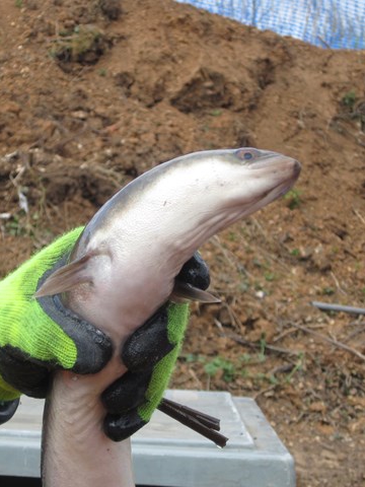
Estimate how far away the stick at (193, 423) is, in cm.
151.8
